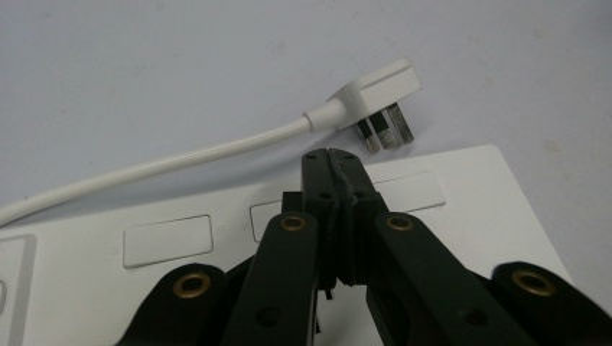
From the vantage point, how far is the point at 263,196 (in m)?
0.116

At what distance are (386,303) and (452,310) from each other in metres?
0.022

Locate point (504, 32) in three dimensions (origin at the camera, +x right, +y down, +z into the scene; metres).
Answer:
(0.126, -0.089, 0.197)

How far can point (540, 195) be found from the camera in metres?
0.150

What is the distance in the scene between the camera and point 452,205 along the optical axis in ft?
0.386

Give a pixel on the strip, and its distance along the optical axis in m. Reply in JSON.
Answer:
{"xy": [462, 216], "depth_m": 0.116}

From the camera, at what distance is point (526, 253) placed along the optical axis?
0.111 metres

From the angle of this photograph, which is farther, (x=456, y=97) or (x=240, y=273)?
(x=456, y=97)

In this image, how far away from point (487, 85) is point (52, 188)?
0.228 metres

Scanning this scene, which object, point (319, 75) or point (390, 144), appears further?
point (319, 75)

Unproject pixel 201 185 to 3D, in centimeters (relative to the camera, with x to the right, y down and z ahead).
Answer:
(-4.8, 0.6, 14.5)

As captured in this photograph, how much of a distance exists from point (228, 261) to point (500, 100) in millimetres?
166

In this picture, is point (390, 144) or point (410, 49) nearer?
point (390, 144)

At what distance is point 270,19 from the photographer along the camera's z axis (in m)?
0.192

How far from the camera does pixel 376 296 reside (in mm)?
75

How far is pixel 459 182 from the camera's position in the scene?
0.122m

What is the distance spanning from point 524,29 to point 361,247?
206 millimetres

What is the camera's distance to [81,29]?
0.600 feet
